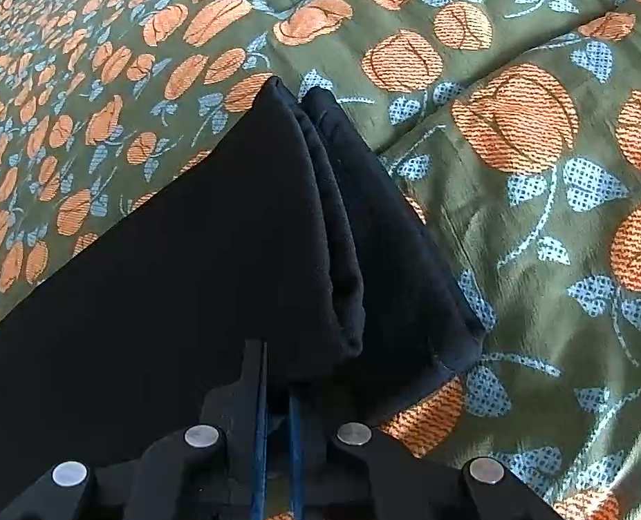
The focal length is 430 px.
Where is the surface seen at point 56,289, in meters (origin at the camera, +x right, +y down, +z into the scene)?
(-0.191, 0.024, 0.267)

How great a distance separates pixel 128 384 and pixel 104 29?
42.3cm

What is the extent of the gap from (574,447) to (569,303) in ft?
0.148

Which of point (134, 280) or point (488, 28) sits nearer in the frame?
point (488, 28)

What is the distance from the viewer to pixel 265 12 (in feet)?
0.837

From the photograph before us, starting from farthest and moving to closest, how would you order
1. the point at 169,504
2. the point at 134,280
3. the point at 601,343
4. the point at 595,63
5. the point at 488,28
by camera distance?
the point at 134,280
the point at 488,28
the point at 595,63
the point at 601,343
the point at 169,504

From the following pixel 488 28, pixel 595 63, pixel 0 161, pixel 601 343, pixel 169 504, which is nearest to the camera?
pixel 169 504

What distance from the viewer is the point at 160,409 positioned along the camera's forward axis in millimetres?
185

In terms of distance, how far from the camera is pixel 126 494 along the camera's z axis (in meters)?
0.065

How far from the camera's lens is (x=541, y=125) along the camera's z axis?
5.46 inches

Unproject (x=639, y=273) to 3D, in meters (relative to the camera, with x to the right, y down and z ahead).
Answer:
(0.103, 0.005, 0.108)

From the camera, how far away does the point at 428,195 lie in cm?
15.7

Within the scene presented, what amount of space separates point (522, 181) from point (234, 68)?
19.0 cm

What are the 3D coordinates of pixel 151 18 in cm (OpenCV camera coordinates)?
(-16.2, -23.8, 34.7)

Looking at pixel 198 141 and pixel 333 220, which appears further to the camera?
pixel 198 141

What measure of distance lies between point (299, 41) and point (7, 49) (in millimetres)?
927

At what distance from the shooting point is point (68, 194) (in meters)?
0.318

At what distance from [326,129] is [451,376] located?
0.114 meters

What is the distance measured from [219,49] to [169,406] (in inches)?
9.14

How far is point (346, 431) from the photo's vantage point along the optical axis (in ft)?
0.276

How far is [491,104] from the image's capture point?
0.152 meters

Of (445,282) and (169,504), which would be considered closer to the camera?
(169,504)

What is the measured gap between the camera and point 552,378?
115 millimetres
